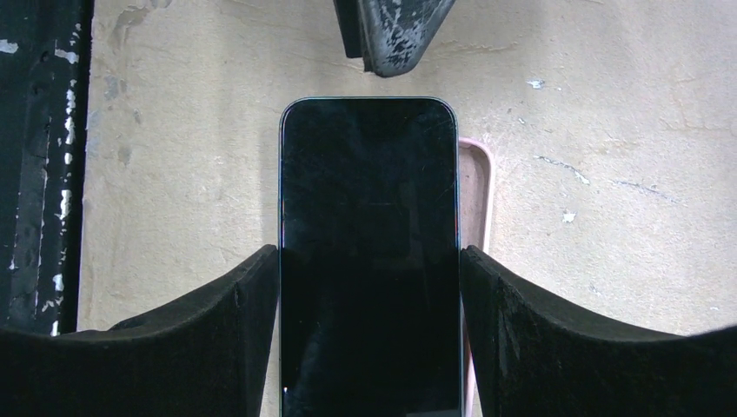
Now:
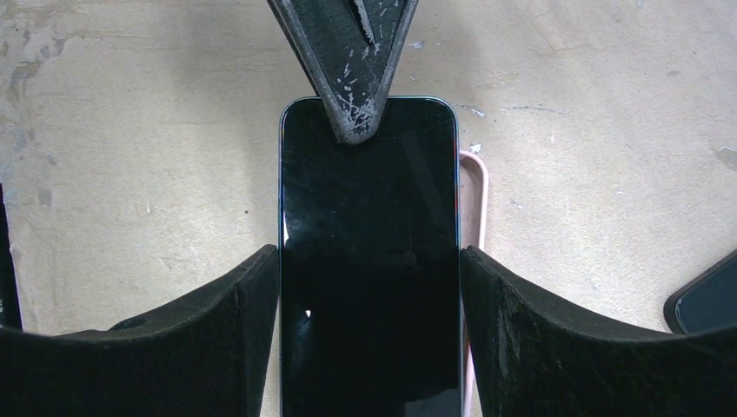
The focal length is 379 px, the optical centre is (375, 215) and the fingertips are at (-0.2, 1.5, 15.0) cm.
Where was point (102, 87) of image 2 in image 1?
[200, 52]
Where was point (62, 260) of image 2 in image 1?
[127, 223]
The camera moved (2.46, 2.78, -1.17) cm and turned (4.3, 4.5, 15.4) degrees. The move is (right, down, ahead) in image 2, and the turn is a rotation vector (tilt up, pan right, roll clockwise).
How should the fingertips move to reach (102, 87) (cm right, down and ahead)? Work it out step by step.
In image 1: (200, 52)
Lens distortion: small
Without the rotation = (200, 52) rotated by (-4.3, -4.5, -15.4) degrees = (133, 135)
Parallax in y = 135 - 87 = 48 px
Pixels from centre = 135 - 215 = -80 px
Depth = (focal length · move down - pixels from centre · move ahead) / parallax = (379 · 2.78 - (-80) · (-1.17)) / 48 = (1053.62 - 93.6) / 48 = 960.02 / 48 = 20.0 cm
Right of the camera ≈ -14.7 cm
Down from the camera ≈ -6.8 cm
From the fingertips = (right, down, depth) - fingertips = (-14.7, -6.8, 20.0) - (-0.2, 1.5, 15.0) = (-14.5, -8.3, 5.0) cm
Would closing now pinch that exact spot? no
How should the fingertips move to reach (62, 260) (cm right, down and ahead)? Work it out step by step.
In image 1: (127, 223)
Lens distortion: small
Without the rotation = (127, 223) rotated by (-4.3, -4.5, -15.4) degrees = (95, 327)
Parallax in y = 327 - 260 = 67 px
Pixels from centre = 327 - 215 = 112 px
Depth = (focal length · move down - pixels from centre · move ahead) / parallax = (379 · 2.78 - 112 · (-1.17)) / 67 = (1053.62 - (-131.04)) / 67 = 1184.66 / 67 = 17.7 cm
Right of the camera ≈ -14.9 cm
Down from the camera ≈ 2.1 cm
From the fingertips = (right, down, depth) - fingertips = (-14.9, 2.1, 17.7) - (-0.2, 1.5, 15.0) = (-14.7, 0.6, 2.7) cm
Would closing now pinch that exact spot? no
